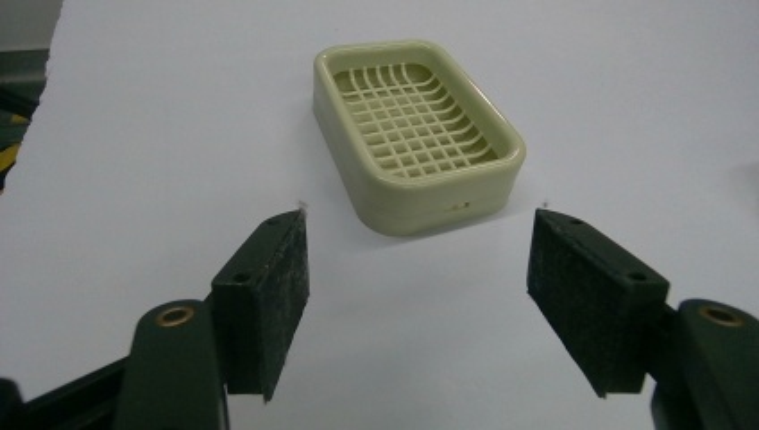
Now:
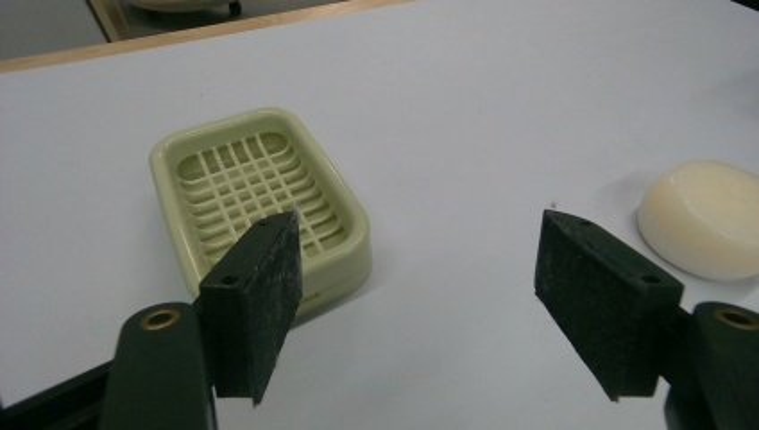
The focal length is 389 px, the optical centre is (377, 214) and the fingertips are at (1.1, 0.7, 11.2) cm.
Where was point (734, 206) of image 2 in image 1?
out of view
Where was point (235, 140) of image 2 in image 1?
[383, 65]
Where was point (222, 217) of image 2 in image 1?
[377, 128]
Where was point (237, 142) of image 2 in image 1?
[384, 67]
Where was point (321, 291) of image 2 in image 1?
[471, 202]
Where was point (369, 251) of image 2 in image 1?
[515, 177]
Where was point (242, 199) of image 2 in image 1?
[393, 116]
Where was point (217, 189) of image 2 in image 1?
[369, 103]
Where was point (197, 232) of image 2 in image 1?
[361, 136]
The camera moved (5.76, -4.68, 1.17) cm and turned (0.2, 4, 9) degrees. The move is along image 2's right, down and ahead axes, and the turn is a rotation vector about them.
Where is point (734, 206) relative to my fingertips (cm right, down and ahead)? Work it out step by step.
Same point in image 1: out of view, so can't triangulate
Estimated depth: about 19.4 cm
Right of the camera: about 18.0 cm
Down from the camera: about -0.4 cm
Offset = (right, down, depth) - fingertips = (18.0, -0.4, 19.4) - (1.1, 0.7, 11.2) = (16.9, -1.1, 8.2) cm
Between the fingers? no
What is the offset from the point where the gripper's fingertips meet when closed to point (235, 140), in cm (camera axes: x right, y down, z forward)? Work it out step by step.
Same point in image 1: (383, 65)
Lens distortion: small
Without the rotation = (383, 65) rotated by (-0.2, -4, -9) degrees = (333, 69)
Disparity in x = 333 - 235 = 98 px
Pixels from centre = 333 - 377 = -44 px
Depth = (focal length * move right - pixels from centre * move ahead) / disparity = (389 * 5.76 - (-44) * 1.17) / 98 = (2240.64 - (-51.48)) / 98 = 2292.12 / 98 = 23.4 cm
Right of the camera = (x - centre x) * depth / focal length = (235 - 377) * 23.4 / 389 = -8.5 cm
Down from the camera = (y - centre y) * depth / focal length = (140 - 214) * 23.4 / 389 = -4.5 cm
Offset = (right, down, depth) - fingertips = (-8.5, -4.5, 23.4) - (1.1, 0.7, 11.2) = (-9.6, -5.2, 12.2) cm
Between the fingers? no
